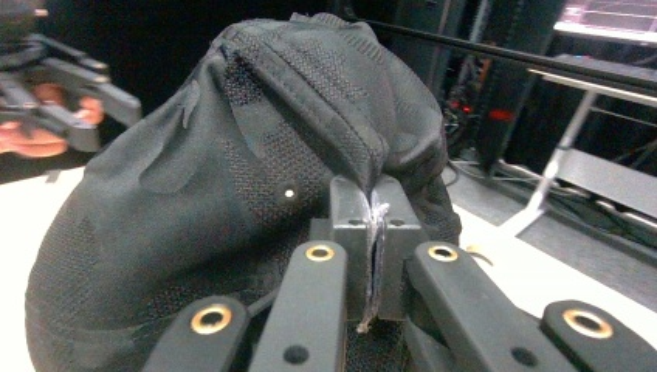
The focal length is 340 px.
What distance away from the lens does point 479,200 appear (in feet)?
5.91

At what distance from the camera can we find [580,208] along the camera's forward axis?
1814mm

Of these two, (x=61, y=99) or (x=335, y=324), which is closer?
(x=335, y=324)

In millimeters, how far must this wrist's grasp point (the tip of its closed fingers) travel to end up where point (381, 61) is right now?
69

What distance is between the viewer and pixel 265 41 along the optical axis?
0.386 feet

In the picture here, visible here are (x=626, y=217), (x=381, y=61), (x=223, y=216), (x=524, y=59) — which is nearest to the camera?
(x=223, y=216)

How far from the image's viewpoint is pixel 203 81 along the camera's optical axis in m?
0.12

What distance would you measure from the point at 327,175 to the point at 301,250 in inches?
1.72

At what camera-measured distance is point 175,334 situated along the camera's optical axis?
0.05 m

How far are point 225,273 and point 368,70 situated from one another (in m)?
0.09

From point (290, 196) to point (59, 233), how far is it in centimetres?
7.4

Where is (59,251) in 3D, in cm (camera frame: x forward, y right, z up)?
(10.3, -8.3, -2.1)

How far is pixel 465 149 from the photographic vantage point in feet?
7.23

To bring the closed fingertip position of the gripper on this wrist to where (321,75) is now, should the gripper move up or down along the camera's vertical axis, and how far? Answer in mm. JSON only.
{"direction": "up", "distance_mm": 45}

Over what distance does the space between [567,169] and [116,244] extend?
1.83 meters

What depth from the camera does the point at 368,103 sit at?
127 mm

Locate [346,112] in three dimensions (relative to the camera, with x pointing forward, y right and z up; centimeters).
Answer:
(11.3, 0.6, 2.4)

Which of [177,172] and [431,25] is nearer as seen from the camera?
[177,172]

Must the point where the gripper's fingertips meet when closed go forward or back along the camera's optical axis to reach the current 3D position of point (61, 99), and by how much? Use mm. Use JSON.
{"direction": "forward", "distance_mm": 185}

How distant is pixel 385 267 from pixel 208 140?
0.07 meters

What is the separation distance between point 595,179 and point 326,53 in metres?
1.77

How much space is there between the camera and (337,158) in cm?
11.0

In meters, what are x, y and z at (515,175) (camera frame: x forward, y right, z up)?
(2.029, 1.133, 0.059)

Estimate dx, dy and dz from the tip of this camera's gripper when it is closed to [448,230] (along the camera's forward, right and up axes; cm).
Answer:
(3.5, 4.4, -1.3)

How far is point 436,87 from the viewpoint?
1555 millimetres

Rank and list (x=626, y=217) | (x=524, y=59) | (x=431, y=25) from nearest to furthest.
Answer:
(x=524, y=59), (x=431, y=25), (x=626, y=217)
